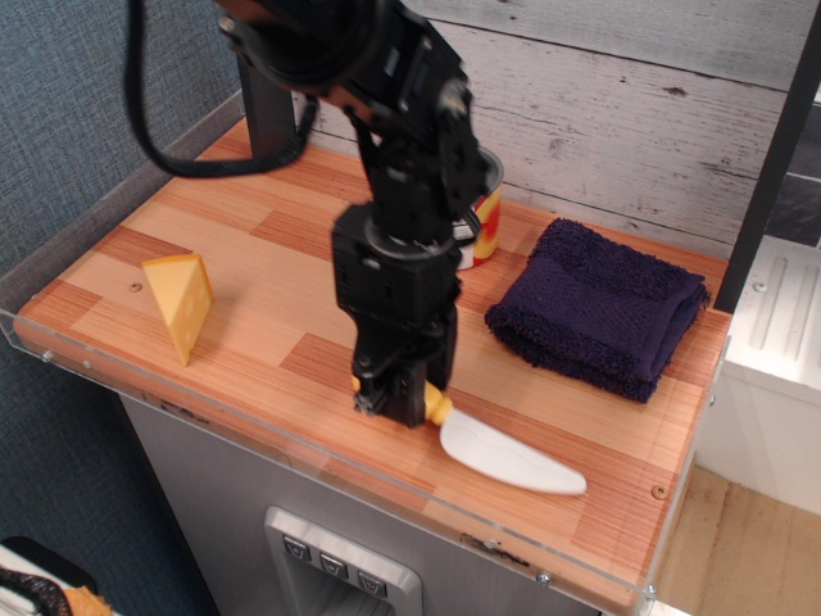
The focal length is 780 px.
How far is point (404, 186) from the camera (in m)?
0.324
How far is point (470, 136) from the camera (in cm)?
31.8
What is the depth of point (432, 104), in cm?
28.4
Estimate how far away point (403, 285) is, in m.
0.354
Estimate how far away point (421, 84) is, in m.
0.272
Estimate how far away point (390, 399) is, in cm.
40.1
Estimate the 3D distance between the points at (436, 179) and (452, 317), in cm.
9.7
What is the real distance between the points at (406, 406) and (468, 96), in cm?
15.6
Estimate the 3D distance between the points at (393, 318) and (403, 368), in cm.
2.4
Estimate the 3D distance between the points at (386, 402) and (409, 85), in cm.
18.5
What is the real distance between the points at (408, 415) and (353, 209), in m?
0.106
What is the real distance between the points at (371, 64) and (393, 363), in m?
0.170
